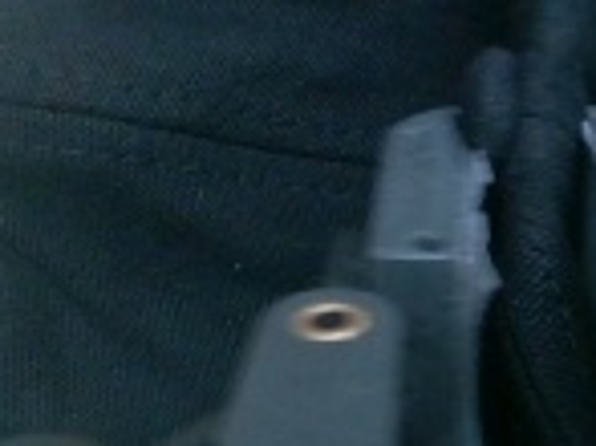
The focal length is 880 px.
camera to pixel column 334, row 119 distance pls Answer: About 15 centimetres
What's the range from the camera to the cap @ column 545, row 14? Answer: About 13 centimetres
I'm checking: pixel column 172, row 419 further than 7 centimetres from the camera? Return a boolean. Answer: True
